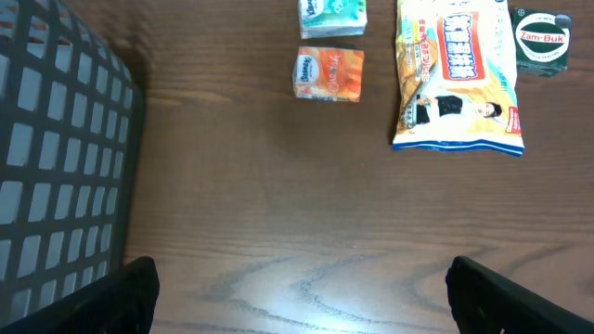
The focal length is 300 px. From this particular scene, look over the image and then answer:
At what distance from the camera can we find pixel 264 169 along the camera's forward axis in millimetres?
343

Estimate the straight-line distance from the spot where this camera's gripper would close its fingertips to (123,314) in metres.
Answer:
0.050

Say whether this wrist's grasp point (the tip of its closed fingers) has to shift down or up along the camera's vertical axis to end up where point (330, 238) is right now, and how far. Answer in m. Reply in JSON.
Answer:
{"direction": "down", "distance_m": 0.045}

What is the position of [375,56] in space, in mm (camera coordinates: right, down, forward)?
(89, -130, 352)

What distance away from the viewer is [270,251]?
0.333m

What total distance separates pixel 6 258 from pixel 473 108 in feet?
1.268

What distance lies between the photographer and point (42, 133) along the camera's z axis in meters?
0.198

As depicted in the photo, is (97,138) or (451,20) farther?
(451,20)

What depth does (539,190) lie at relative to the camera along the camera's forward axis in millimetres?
327

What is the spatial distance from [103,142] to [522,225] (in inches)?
16.90

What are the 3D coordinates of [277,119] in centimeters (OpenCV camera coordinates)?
(-2.6, -5.6, 34.9)

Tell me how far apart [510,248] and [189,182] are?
1.184 ft

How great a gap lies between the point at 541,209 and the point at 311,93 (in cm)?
28.0

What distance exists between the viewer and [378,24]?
1.169 feet

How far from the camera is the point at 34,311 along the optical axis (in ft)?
0.670

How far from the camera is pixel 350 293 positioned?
0.324m

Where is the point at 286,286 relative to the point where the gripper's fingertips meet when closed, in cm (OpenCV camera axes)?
(-1.4, 9.6, 23.2)

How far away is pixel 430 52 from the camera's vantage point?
31.7 cm

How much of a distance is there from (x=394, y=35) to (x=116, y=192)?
35.0cm

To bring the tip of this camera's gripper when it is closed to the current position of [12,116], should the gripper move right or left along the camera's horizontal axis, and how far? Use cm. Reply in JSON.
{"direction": "left", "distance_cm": 16.9}

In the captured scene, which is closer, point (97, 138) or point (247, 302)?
point (97, 138)

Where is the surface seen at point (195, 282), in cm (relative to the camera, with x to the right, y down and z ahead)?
(-11.6, 12.8, 33.2)

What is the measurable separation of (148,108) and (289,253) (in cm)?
23.8

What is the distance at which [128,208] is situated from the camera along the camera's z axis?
338 mm
